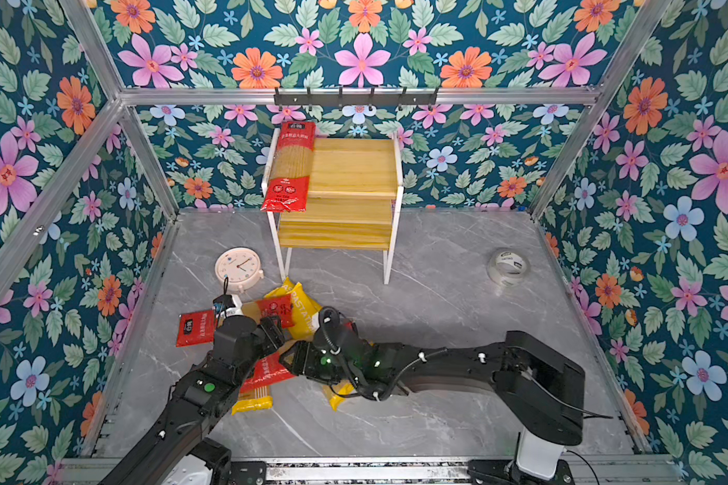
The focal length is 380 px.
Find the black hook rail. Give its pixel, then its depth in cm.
(309, 99), 93.6 cm
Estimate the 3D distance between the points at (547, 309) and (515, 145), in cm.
46.3
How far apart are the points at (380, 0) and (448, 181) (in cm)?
56.7
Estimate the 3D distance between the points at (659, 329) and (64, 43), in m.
1.395
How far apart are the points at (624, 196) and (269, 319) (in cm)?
86.9
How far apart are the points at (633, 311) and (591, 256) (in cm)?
18.0
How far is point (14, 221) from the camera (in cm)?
67.7
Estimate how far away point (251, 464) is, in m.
0.776
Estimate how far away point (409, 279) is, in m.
1.072
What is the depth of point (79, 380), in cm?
85.0
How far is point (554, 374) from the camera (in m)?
0.503
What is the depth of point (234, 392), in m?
0.616
